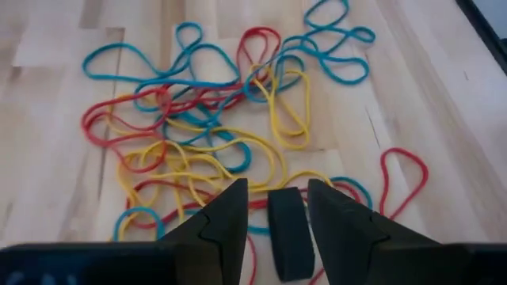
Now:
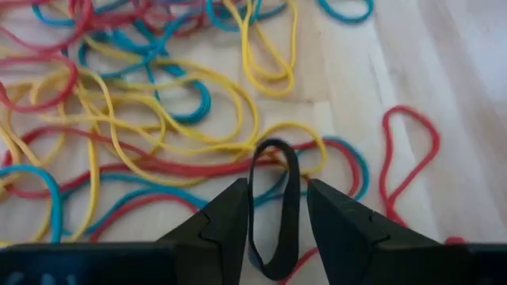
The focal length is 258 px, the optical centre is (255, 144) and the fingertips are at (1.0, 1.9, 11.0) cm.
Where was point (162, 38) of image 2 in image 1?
[215, 114]
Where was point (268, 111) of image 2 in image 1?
[292, 160]
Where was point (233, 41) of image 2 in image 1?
[263, 109]
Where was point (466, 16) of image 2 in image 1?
[448, 67]
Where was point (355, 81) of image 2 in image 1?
[357, 131]
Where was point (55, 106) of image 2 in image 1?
[154, 168]
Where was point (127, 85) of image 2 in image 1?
[196, 149]
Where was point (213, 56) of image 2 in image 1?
[250, 122]
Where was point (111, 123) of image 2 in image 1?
[188, 176]
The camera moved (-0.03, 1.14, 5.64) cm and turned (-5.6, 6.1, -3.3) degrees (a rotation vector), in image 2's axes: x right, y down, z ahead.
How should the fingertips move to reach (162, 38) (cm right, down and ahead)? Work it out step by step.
In image 1: (215, 114)
Lens distortion: small
Without the rotation = (215, 114) rotated by (5.6, -6.1, 3.3) degrees = (188, 84)
Shift in y = 84 − 38 = 46 px
Pixels from centre = 84 − 144 = -60 px
Depth = (focal length × move down − pixels from centre × move ahead) / shift = (258 × 1.14 − (-60) × 5.64) / 46 = (294.12 − (-338.4)) / 46 = 632.52 / 46 = 13.8 cm
Right of the camera = (x − centre x) × depth / focal length = (162 − 255) × 13.8 / 258 = -5.0 cm
Down from the camera = (y − centre y) × depth / focal length = (38 − 144) × 13.8 / 258 = -5.7 cm
From the fingertips = (right, down, depth) − fingertips = (-5.0, -5.7, 13.8) − (1.0, 1.9, 11.0) = (-6.0, -7.6, 2.8) cm
If I closed now, would that point be between the fingertips? no
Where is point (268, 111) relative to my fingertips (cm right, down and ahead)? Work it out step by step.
In image 1: (292, 160)
Lens distortion: small
Without the rotation = (292, 160) rotated by (5.6, -6.1, 3.3) degrees = (264, 136)
Shift in y = 136 − 111 = 25 px
Pixels from centre = 136 − 144 = -8 px
Depth = (focal length × move down − pixels from centre × move ahead) / shift = (258 × 1.14 − (-8) × 5.64) / 25 = (294.12 − (-45.12)) / 25 = 339.24 / 25 = 13.6 cm
Right of the camera = (x − centre x) × depth / focal length = (268 − 255) × 13.6 / 258 = 0.7 cm
Down from the camera = (y − centre y) × depth / focal length = (111 − 144) × 13.6 / 258 = -1.7 cm
From the fingertips = (right, down, depth) − fingertips = (0.7, -1.7, 13.6) − (1.0, 1.9, 11.0) = (-0.3, -3.6, 2.6) cm
If I closed now, would that point be between the fingertips? no
